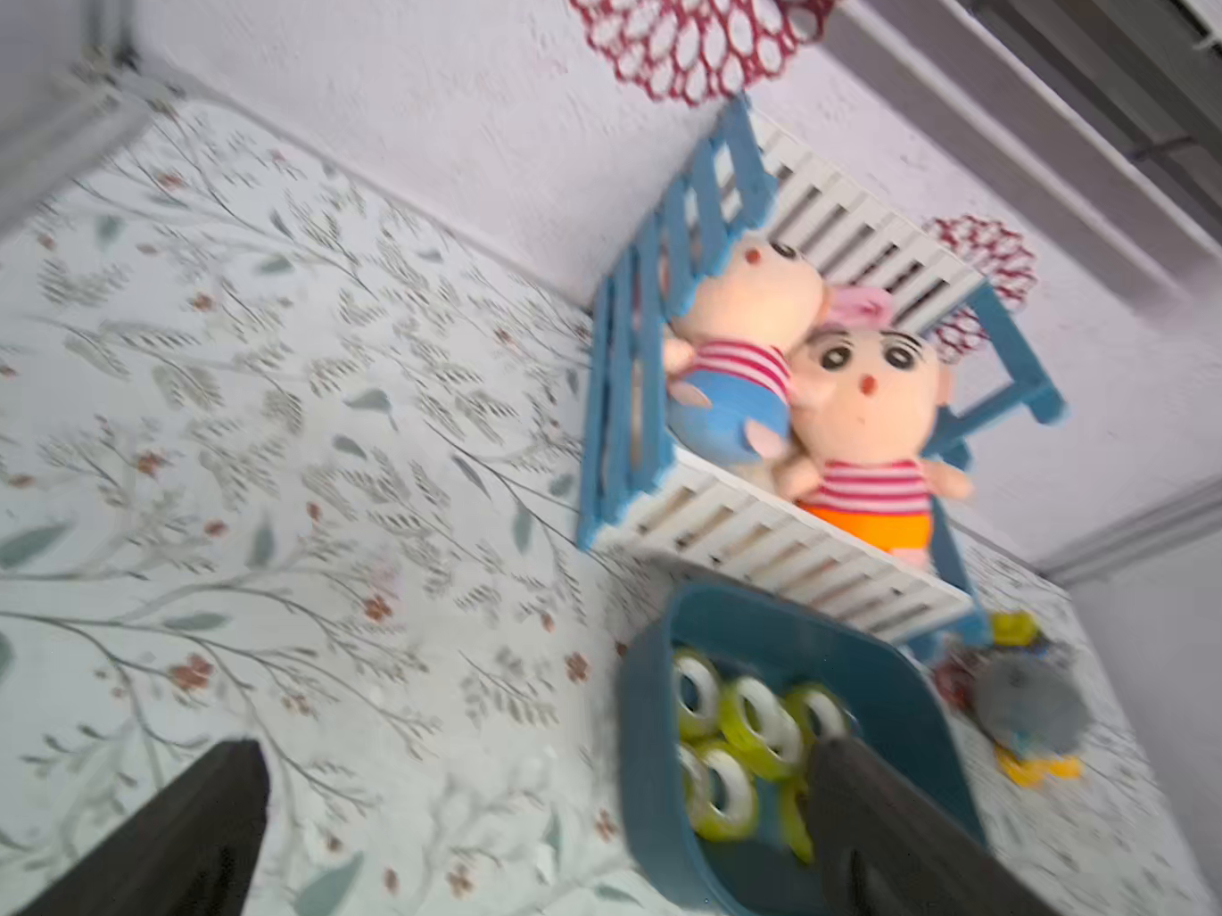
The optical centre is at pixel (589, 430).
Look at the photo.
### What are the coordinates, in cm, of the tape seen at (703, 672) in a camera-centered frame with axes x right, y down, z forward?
(10.1, 15.1, 40.0)

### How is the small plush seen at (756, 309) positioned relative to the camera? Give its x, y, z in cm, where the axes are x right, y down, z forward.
(15.1, -8.5, 44.2)

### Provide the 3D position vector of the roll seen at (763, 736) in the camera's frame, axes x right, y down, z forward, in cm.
(13.4, 18.1, 38.1)

